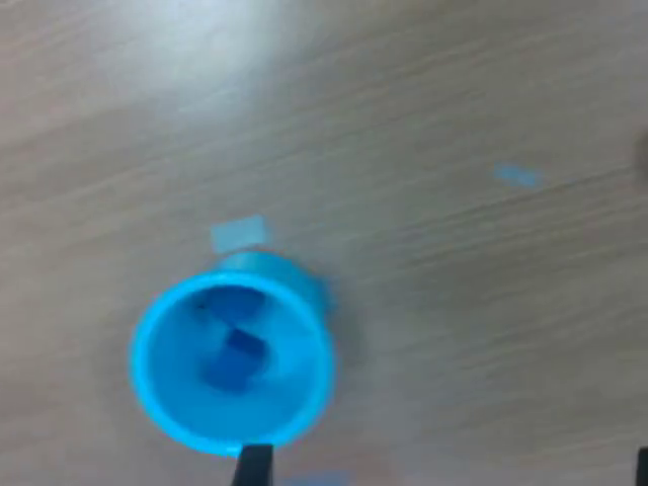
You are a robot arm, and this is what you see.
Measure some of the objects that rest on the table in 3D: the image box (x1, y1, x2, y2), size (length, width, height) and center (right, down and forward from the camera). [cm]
1. blue plastic cup: [131, 251, 334, 457], [10.1, 9.6, 7.5], [-4.6, 5.3, 34.4] cm

